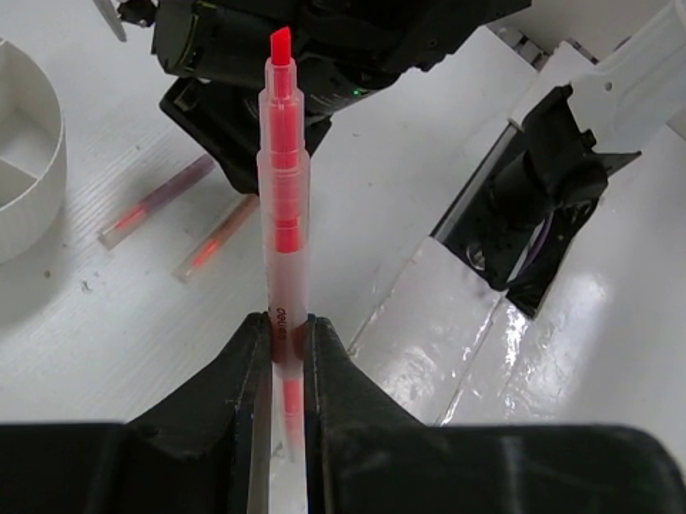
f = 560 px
Input: Camera distance of the red pen located at (281, 187), in centimetres? Round it. Tell me briefly.
Output: About 11 cm from the camera.
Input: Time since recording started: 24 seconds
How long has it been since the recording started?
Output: 24 seconds
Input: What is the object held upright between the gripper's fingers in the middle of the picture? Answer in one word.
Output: Pen
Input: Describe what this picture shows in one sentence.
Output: A black gripper holds a translucent pen with a red tip above a white tabletop, with two more reddish pens, part of a white round container and black robotic equipment nearby.
